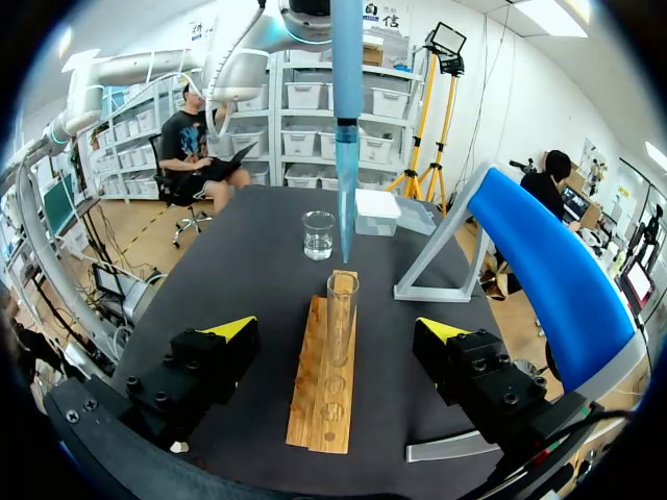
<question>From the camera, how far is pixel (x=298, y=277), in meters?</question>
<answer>I'd say 0.412 m.</answer>
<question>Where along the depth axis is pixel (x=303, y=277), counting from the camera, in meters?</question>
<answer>Roughly 0.413 m.</answer>
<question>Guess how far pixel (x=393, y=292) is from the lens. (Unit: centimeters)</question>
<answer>Close to 39.9 cm.</answer>
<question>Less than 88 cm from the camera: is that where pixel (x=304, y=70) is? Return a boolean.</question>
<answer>False</answer>
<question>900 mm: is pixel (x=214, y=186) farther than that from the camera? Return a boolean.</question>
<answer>True</answer>
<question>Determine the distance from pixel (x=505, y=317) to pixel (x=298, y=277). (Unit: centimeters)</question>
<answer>Looks like 161.0 cm.</answer>
